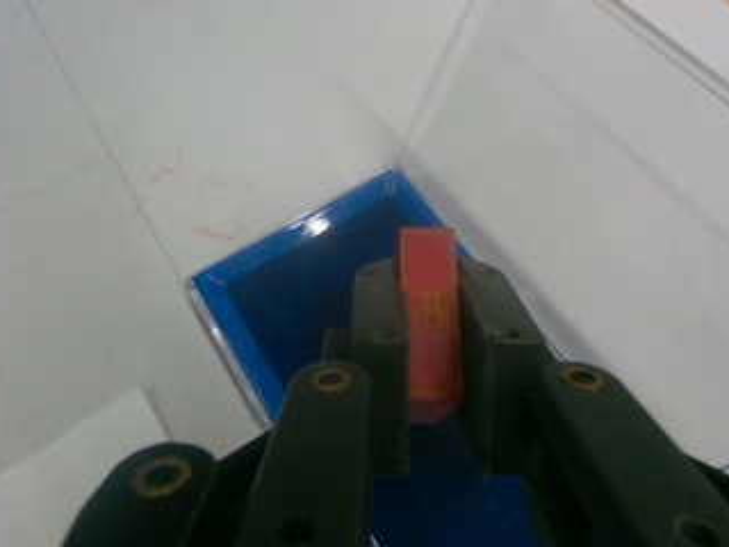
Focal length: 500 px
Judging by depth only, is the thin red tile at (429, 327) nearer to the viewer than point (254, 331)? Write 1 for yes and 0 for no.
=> 1
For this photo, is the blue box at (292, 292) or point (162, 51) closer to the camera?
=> blue box at (292, 292)
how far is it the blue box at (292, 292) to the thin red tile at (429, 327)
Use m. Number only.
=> 0.080
